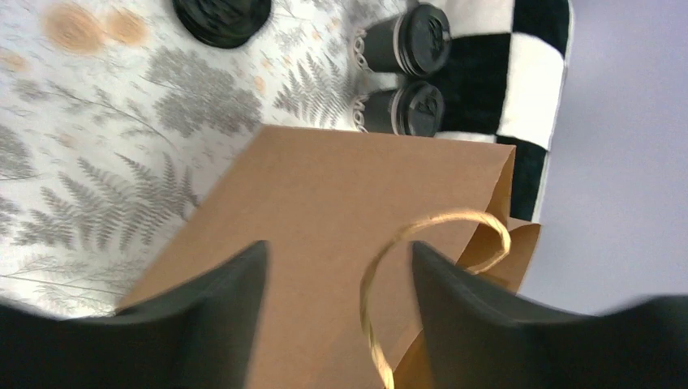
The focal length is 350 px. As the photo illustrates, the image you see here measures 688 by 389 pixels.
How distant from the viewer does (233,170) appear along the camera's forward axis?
0.403 metres

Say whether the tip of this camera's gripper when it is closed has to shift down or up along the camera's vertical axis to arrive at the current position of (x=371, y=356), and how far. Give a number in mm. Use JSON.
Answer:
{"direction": "down", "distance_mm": 62}

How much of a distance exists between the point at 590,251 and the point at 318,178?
68.4cm

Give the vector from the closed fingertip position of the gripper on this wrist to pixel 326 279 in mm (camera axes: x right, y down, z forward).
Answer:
(-10, 33, 74)

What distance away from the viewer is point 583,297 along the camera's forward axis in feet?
2.380

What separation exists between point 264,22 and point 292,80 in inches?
3.56

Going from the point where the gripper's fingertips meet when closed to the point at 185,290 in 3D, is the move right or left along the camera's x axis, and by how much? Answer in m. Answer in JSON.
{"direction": "left", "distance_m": 0.039}

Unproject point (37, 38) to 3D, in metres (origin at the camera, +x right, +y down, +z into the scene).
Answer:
(-0.252, -0.131, 0.283)

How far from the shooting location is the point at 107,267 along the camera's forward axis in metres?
0.346

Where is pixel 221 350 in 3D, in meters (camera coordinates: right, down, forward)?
(-0.032, 0.039, 0.089)

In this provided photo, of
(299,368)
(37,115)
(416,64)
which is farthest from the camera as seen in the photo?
(416,64)

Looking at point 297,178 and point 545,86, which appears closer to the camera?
point 297,178

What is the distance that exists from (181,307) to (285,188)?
24.4 centimetres

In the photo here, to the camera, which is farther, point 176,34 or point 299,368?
point 176,34

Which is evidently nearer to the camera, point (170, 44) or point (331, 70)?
point (170, 44)

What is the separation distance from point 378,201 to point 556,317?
18.2 centimetres

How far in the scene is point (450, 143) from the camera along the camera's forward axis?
24.5 centimetres

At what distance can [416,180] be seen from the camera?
24.0cm

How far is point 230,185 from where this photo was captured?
382 millimetres

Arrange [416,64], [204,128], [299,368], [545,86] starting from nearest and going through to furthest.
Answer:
[299,368] < [204,128] < [416,64] < [545,86]

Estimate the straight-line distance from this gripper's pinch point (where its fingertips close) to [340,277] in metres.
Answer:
0.076

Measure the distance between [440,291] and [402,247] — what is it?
0.111m

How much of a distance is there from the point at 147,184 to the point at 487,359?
37.5 centimetres

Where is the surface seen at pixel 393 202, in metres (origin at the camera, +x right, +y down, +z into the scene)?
(0.032, 0.003, 0.238)

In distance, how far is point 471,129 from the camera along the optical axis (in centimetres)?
53.0

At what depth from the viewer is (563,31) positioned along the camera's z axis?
22.07 inches

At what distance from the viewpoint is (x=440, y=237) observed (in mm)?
203
